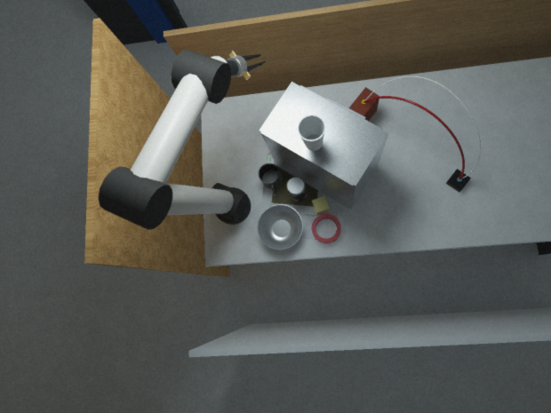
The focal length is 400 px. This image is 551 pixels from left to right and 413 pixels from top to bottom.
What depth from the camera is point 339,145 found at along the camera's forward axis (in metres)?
1.179

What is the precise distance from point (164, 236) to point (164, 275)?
1.000 meters

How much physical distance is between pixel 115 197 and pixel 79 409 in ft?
6.677

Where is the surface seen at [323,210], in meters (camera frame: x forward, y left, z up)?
(1.449, -0.174, -0.013)

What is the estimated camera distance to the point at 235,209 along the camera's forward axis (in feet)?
4.596

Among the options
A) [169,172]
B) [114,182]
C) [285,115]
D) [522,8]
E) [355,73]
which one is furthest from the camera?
[355,73]

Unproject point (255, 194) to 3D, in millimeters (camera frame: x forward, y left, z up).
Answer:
(1549, 76, 44)

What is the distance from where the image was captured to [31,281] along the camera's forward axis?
2511mm

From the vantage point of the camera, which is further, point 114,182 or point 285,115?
point 285,115

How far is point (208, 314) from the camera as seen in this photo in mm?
2313

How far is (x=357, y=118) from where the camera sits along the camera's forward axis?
1.187 meters

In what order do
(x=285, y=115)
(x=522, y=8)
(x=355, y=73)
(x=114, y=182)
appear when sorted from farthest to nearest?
1. (x=355, y=73)
2. (x=522, y=8)
3. (x=285, y=115)
4. (x=114, y=182)

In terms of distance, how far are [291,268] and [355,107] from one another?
44.63 inches

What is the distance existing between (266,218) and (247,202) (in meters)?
0.092

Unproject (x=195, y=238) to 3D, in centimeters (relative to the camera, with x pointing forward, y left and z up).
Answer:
(181.0, 35.5, -14.3)

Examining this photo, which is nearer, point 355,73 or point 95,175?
point 95,175

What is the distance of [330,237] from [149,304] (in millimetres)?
1377

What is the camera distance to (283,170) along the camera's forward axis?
155.1cm

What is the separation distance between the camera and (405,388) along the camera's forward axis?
2.089 metres

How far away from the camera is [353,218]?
147.7cm

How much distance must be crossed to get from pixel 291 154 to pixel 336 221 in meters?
0.350

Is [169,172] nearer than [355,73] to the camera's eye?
Yes

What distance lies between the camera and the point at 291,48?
1451 mm
